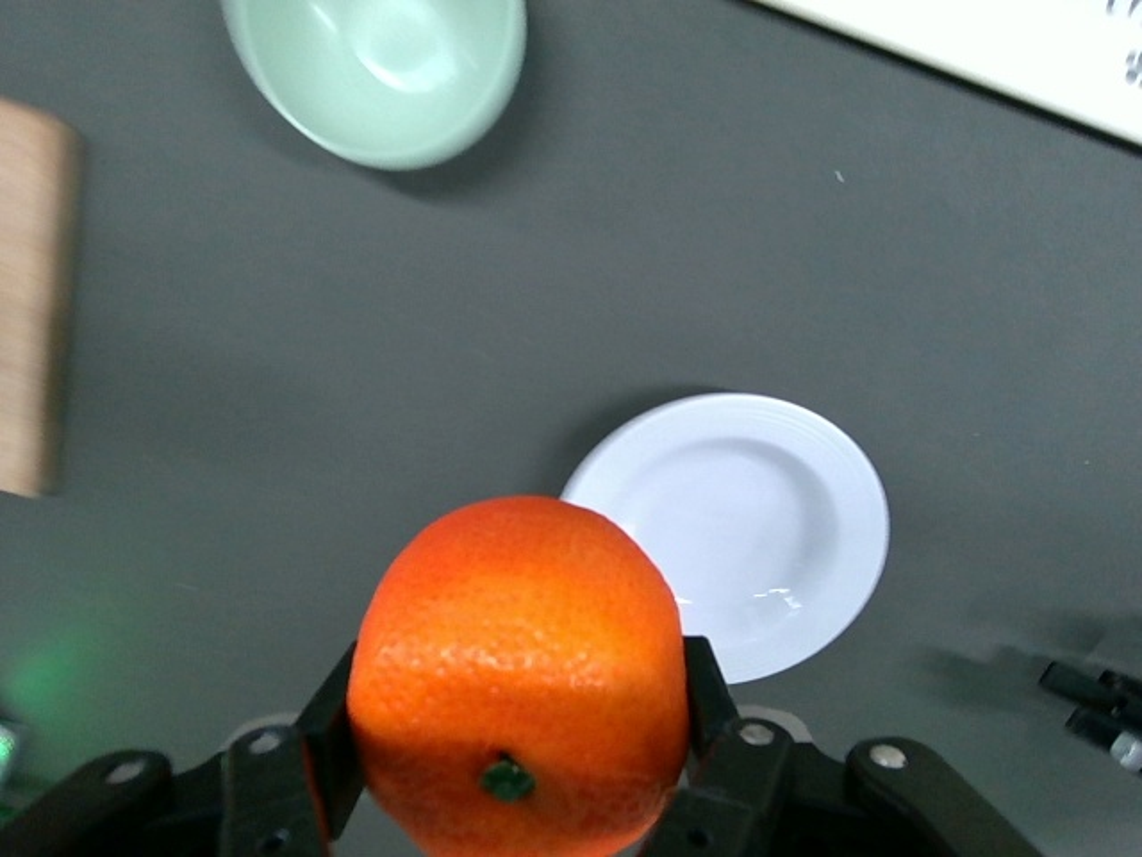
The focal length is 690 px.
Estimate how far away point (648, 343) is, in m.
0.437
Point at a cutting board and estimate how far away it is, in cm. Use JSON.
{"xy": [38, 143], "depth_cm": 37.9}
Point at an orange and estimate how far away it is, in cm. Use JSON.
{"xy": [518, 679], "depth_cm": 11.6}
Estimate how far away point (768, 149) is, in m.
0.397
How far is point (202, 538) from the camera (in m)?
0.479
